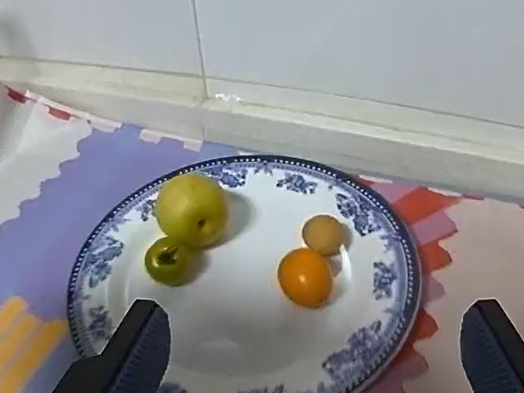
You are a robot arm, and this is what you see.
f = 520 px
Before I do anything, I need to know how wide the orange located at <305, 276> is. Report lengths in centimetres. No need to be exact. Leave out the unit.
3

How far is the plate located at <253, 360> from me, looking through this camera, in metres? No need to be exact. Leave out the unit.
0.27

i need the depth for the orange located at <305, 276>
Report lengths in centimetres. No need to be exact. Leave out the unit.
29

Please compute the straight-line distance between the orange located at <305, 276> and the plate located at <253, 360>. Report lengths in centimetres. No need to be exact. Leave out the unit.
6

